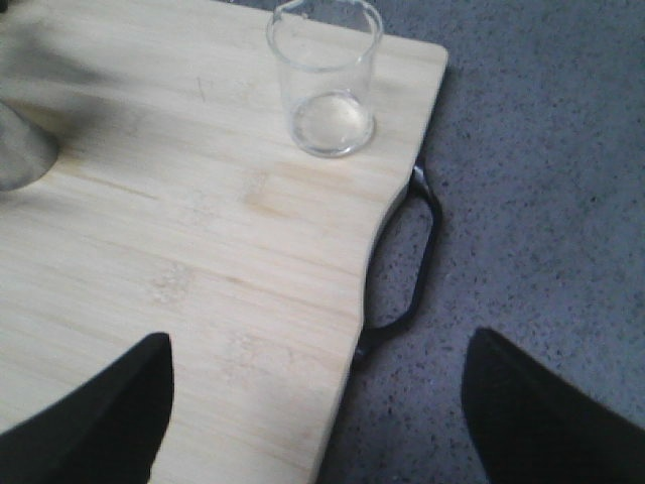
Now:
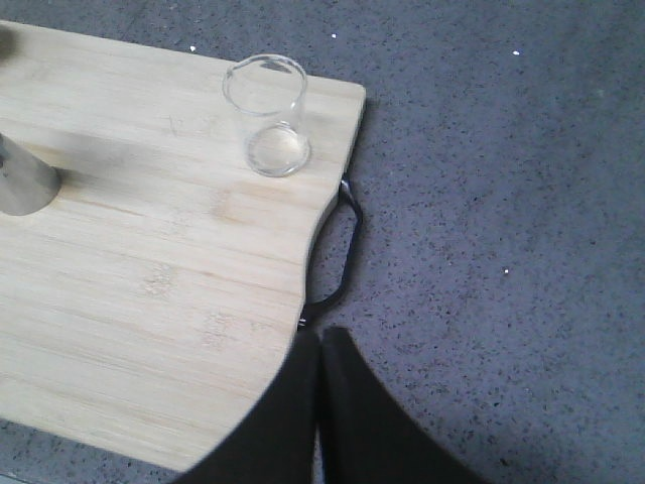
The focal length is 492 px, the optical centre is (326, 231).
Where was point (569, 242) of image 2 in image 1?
out of view
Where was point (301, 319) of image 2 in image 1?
[358, 350]
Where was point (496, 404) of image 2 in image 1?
out of view
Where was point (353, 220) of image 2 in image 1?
[427, 218]
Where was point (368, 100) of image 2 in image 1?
[448, 67]
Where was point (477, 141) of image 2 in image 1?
[592, 124]
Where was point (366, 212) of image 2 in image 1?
[445, 209]
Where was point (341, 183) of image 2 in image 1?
[413, 169]
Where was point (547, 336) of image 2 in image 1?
out of view
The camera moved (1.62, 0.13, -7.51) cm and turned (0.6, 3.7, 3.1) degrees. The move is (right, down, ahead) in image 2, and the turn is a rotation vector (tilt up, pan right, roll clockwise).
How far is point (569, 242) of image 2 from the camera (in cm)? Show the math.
In image 1: out of view, so can't triangulate
Depth by eye: about 31.8 cm
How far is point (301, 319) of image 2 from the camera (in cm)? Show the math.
In image 1: (358, 350)
Lens distortion: small
Corrected for the turn = (358, 350) rotated by (-0.6, -3.7, -3.1) degrees = (333, 354)
Shift in y = 354 - 319 = 35 px
Pixels from centre = 354 - 231 = 123 px
Depth = (focal length * move down - pixels from centre * move ahead) / shift = (492 * 0.13 - 123 * (-7.51)) / 35 = (63.96 - (-923.73)) / 35 = 987.69 / 35 = 28.2 cm
